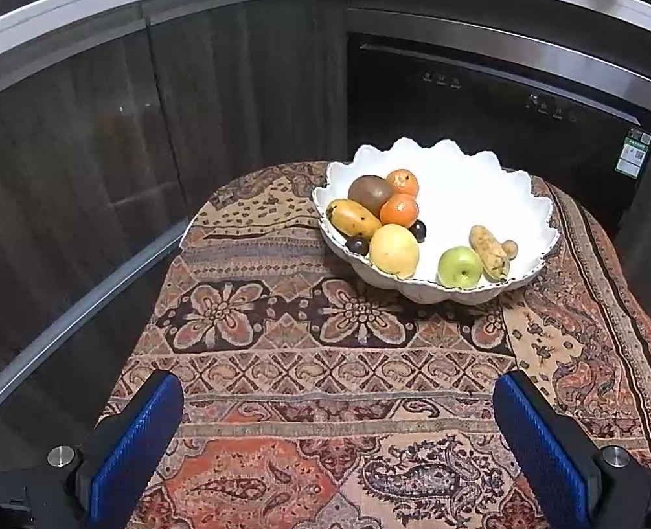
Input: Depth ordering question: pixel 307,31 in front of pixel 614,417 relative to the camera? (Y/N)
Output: N
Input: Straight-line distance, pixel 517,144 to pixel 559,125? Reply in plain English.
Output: The Euclidean distance from pixel 517,144 to pixel 559,125 measures 3.5 in.
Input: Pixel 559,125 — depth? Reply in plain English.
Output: In this image, the depth of pixel 559,125 is roughly 21.9 in.
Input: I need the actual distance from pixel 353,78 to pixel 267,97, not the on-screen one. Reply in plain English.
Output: The distance separating pixel 353,78 and pixel 267,97 is roughly 7.7 in.
